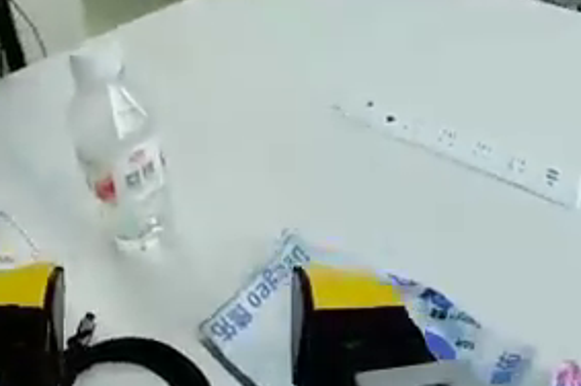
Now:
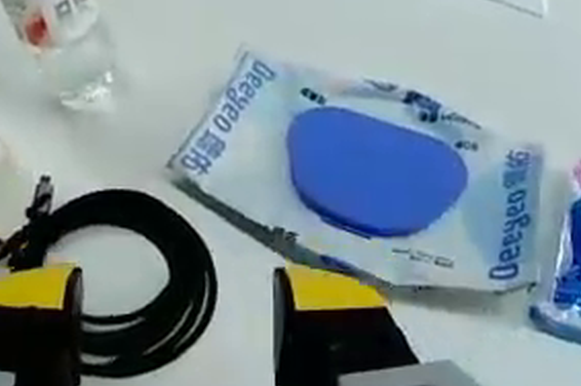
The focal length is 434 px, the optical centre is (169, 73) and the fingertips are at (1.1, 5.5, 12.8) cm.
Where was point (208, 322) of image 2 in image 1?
out of view
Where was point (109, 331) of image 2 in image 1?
out of view
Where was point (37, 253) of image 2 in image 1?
[70, 375]
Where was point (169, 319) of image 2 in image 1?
out of view
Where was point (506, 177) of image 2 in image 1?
[493, 376]
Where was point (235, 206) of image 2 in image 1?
[248, 373]
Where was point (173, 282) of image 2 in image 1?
out of view
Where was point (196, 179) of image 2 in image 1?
[220, 344]
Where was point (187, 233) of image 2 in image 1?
[202, 385]
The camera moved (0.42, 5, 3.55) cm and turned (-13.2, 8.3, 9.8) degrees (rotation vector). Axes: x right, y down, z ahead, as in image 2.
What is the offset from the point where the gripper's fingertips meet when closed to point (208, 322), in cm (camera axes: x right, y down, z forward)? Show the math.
Match in image 1: out of view, so can't triangulate
Depth by eye ≈ 18.5 cm
Right of the camera ≈ 1.9 cm
Down from the camera ≈ 12.1 cm
Offset = (right, down, depth) - fingertips = (1.9, 12.1, 18.5) - (1.1, 5.5, 12.8) = (0.8, 6.6, 5.7) cm
Between the fingers? no
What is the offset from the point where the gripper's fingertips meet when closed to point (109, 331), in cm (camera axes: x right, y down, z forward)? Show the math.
Match in image 1: out of view, so can't triangulate
Depth by eye ≈ 18.4 cm
Right of the camera ≈ -2.9 cm
Down from the camera ≈ 12.7 cm
Offset = (right, down, depth) - fingertips = (-2.9, 12.7, 18.4) - (1.1, 5.5, 12.8) = (-4.0, 7.2, 5.6) cm
Between the fingers? no
